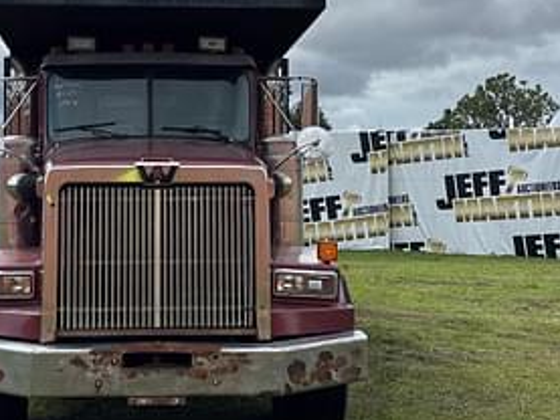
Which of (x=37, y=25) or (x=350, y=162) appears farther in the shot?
(x=350, y=162)

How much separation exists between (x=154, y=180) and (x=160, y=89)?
4.48ft

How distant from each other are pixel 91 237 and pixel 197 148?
114 cm

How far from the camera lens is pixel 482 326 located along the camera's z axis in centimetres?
1055

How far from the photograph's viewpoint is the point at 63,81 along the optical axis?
6.05 metres

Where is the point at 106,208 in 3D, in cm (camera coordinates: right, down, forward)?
(-96, 0, 485)

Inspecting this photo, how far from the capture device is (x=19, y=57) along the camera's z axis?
676cm

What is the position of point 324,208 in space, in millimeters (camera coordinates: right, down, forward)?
(972, -46, 20342)

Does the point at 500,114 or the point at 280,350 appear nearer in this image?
the point at 280,350

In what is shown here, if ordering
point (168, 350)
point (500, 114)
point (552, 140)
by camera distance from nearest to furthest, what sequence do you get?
point (168, 350) → point (552, 140) → point (500, 114)

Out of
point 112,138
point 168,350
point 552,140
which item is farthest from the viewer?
point 552,140

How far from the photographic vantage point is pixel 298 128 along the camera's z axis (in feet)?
21.7

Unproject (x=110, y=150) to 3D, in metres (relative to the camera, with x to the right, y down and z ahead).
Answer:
(-1.06, -0.37, 5.47)

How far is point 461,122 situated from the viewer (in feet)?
236

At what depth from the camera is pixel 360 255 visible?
19205 mm

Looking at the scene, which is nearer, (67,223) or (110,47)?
(67,223)

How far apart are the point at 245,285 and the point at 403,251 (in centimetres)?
1535

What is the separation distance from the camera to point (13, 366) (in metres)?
4.62

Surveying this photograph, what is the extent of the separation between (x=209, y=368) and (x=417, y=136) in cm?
1577

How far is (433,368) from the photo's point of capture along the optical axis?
814cm

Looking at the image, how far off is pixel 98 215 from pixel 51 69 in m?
1.68

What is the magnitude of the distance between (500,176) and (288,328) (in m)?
15.2

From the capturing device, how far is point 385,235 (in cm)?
2025
